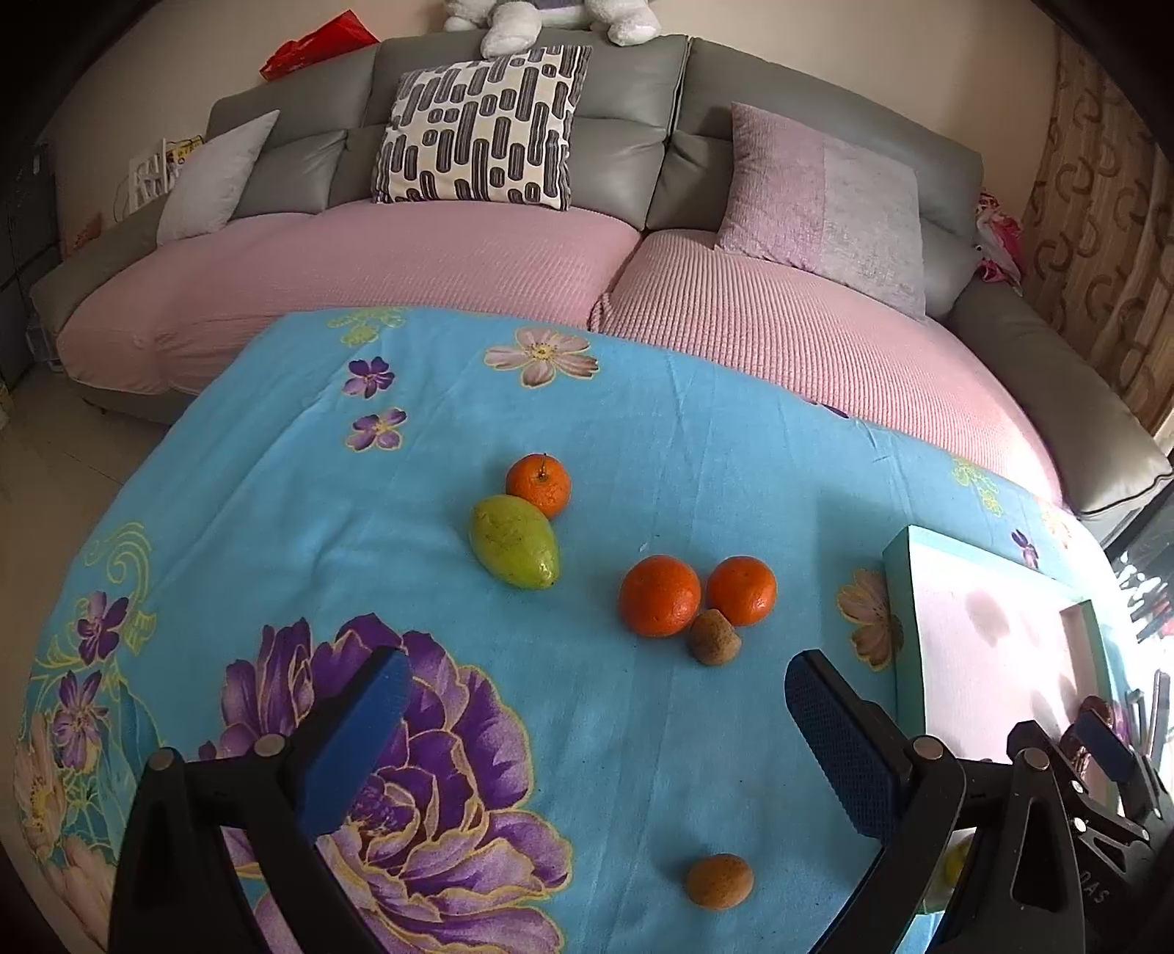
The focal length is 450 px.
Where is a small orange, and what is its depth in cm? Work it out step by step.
Position in the image: (662, 588)
Edges: (654, 636), (665, 555)
Size in pixels = sqrt((665 - 654)^2 + (636 - 555)^2) = 82 px
Real size: about 3.8 cm
Distance = focal length * real size / size in pixels = 450 * 3.8 / 82 = 20.9 cm
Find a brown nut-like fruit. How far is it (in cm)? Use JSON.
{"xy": [719, 882], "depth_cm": 12.7}
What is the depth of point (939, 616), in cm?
23.4
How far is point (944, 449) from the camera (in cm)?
39.1
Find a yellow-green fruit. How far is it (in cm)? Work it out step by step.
Position in the image: (511, 538)
Edges: (514, 497), (514, 585)
Size in pixels = 585 - 497 = 88 px
Real size: about 4.3 cm
Distance = focal length * real size / size in pixels = 450 * 4.3 / 88 = 22.0 cm
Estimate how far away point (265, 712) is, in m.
0.151
